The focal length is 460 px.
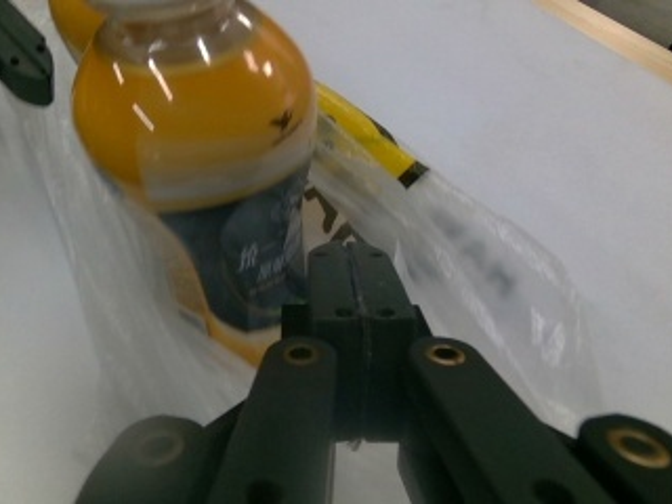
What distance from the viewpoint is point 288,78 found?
101 mm

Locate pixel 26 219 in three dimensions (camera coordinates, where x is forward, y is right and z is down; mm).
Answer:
(233, -167, -18)

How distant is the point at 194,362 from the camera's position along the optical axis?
0.191 m

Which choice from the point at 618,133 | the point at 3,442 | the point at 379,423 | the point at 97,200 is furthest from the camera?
the point at 618,133

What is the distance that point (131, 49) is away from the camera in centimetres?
8.9

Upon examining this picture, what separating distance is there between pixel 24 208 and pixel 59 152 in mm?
45

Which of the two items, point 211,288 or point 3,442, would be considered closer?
point 211,288

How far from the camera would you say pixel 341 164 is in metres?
0.255

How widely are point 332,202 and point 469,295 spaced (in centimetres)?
8.4

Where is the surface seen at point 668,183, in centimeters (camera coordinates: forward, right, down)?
(26.5, 18.4, -3.8)

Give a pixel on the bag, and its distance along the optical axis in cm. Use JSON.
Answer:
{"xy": [479, 274], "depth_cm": 22.4}

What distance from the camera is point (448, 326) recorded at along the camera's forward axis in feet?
0.696

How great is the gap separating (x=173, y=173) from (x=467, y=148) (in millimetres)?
218

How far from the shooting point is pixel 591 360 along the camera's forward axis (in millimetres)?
203

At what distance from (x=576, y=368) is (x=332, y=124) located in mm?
170

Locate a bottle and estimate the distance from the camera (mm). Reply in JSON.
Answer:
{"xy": [196, 137], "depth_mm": 93}

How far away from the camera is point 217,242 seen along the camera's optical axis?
11.9 centimetres

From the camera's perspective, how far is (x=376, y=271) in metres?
0.097

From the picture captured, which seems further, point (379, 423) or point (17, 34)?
point (17, 34)
